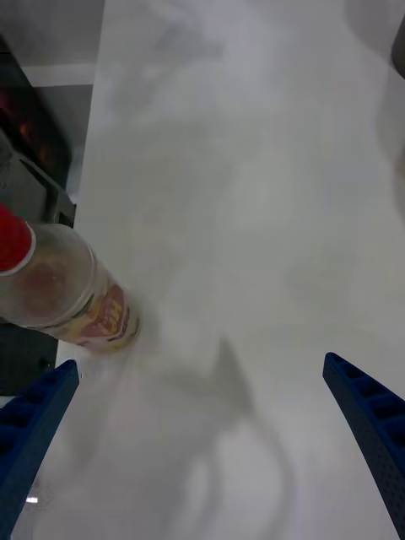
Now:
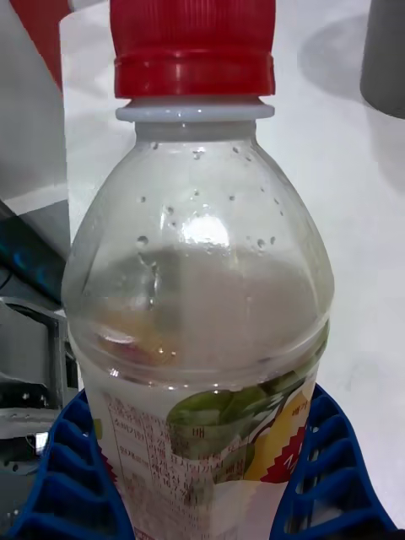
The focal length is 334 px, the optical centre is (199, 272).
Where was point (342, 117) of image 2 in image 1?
[364, 71]
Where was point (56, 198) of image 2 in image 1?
[76, 81]
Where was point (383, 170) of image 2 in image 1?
[378, 129]
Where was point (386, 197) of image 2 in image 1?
[371, 151]
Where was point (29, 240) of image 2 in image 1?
[39, 117]
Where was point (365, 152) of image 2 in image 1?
[370, 108]
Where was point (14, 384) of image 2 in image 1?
hidden
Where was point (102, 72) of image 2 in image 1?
out of view
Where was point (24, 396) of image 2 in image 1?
hidden
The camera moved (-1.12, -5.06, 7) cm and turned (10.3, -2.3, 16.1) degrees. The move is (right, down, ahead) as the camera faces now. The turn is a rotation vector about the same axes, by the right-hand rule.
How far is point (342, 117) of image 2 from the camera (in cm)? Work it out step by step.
In image 1: (364, 71)
Lens distortion: too large to triangulate
Depth by eye ≈ 42.8 cm
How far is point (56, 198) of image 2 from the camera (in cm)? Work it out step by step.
In image 1: (76, 81)
Lens distortion: small
Without the rotation = (76, 81) rotated by (-10.3, 2.3, -16.1) degrees = (63, 190)
Disparity in y = 190 − 198 = -8 px, too small to triangulate
Depth by eye ≈ 116.4 cm
